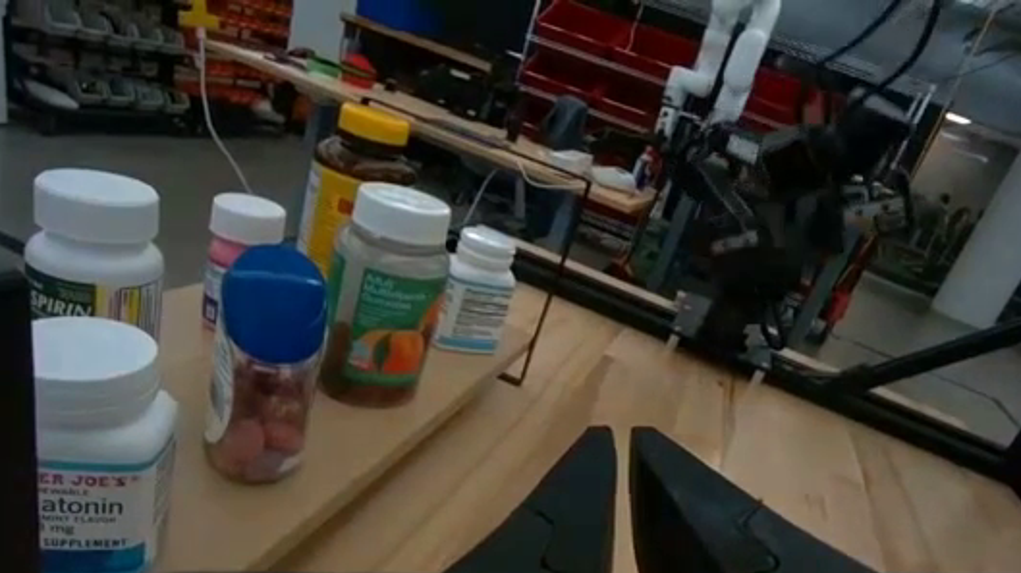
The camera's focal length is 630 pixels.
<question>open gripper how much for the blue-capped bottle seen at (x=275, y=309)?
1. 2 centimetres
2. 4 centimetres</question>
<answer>2. 4 centimetres</answer>
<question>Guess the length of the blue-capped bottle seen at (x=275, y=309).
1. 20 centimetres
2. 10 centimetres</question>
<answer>2. 10 centimetres</answer>
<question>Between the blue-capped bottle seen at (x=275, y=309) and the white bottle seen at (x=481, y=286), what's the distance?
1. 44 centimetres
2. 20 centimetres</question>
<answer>2. 20 centimetres</answer>
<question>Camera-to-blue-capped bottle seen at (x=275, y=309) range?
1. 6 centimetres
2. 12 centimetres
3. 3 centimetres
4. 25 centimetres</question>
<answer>4. 25 centimetres</answer>
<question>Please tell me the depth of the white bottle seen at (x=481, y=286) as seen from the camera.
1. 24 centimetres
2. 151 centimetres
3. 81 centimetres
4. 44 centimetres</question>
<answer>4. 44 centimetres</answer>
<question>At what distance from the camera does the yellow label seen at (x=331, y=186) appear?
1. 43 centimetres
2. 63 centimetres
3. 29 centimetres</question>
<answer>1. 43 centimetres</answer>
